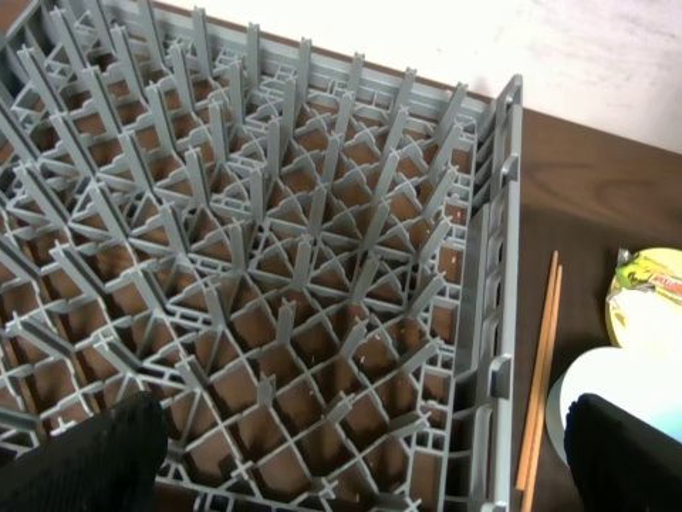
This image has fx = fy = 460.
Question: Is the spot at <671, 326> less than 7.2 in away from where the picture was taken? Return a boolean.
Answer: false

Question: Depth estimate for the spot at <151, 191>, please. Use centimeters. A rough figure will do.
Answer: Approximately 43 cm.

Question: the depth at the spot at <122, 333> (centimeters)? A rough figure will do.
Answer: 38 cm or so.

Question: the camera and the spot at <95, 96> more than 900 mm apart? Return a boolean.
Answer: false

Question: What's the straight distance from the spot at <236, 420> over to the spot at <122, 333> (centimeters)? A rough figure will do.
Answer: It comes to 12 cm.

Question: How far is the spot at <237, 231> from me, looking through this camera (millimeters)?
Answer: Looks like 393 mm.

